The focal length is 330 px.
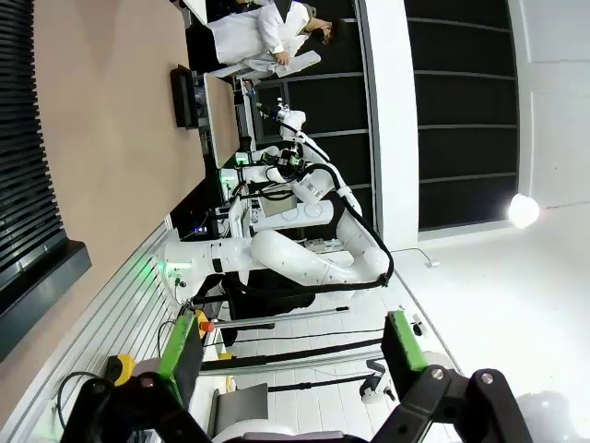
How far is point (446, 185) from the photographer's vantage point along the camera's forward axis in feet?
17.15

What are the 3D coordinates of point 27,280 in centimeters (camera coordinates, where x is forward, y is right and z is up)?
(22.3, -23.5, -4.7)

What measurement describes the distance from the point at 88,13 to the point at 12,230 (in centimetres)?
37.5

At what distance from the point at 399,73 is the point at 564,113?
2.80 m

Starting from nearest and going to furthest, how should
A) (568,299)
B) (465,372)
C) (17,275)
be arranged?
1. (17,275)
2. (465,372)
3. (568,299)

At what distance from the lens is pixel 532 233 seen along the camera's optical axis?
196.68 inches

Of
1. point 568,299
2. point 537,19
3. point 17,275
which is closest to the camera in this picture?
point 17,275

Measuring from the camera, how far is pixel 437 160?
16.591ft

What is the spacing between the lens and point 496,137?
494.7cm

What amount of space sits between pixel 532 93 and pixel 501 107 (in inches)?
26.30

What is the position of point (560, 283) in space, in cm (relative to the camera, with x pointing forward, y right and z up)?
(357.6, 375.0, -80.4)

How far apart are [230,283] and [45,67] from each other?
7.566ft

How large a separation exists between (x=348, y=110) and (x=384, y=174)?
1118 millimetres

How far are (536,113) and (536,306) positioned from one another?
10.856 ft

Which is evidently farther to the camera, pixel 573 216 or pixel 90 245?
pixel 573 216

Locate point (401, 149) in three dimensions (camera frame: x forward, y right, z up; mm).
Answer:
(4703, 1592, 1137)

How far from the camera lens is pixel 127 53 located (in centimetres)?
53.0

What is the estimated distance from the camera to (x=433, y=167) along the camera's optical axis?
5.10 metres

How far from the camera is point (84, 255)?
0.31 metres

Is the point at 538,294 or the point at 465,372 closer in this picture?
the point at 465,372

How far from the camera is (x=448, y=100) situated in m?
4.70

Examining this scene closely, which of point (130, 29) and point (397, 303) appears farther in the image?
point (397, 303)

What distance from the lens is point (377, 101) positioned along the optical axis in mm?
4429
